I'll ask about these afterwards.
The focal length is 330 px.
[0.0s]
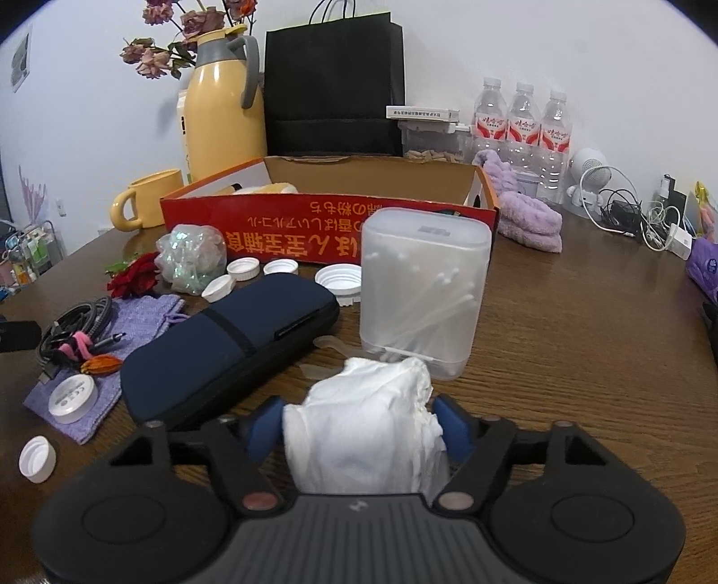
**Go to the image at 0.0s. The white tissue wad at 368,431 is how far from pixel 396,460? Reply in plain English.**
From pixel 396,460 to the white tissue wad at 368,431 it is 13 mm.

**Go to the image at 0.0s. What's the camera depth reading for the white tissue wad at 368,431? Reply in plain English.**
The white tissue wad at 368,431 sits 103 mm from the camera.

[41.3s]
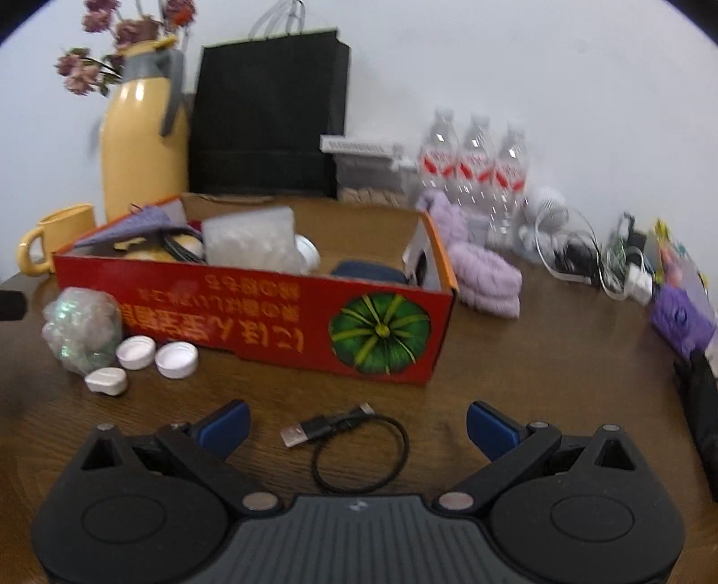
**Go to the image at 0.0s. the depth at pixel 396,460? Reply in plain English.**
The estimated depth of pixel 396,460 from the camera is 101 mm.

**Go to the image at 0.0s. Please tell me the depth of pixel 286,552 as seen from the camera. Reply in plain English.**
The range from the camera to pixel 286,552 is 43 mm.

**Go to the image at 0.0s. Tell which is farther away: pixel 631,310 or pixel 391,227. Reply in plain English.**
Of pixel 631,310 and pixel 391,227, the one farther from the camera is pixel 631,310.

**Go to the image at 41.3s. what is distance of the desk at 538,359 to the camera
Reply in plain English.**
The camera sees the desk at 538,359 at a depth of 258 mm.

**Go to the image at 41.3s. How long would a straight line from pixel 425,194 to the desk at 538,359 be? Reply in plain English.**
Going straight from pixel 425,194 to the desk at 538,359 covers 249 mm.

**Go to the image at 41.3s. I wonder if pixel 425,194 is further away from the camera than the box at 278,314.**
yes

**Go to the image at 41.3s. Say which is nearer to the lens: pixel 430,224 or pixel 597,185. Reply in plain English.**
Of pixel 430,224 and pixel 597,185, the lower depth value goes to pixel 430,224.

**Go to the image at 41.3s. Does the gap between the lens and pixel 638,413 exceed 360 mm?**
no

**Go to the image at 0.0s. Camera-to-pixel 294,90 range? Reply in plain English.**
The z-distance from the camera to pixel 294,90 is 493 mm.

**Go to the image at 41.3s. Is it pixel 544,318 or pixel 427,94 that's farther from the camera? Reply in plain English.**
Ranking pixel 544,318 and pixel 427,94 by depth, the farther comes out as pixel 427,94.

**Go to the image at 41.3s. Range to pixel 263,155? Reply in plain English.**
The range from the camera to pixel 263,155 is 454 mm.

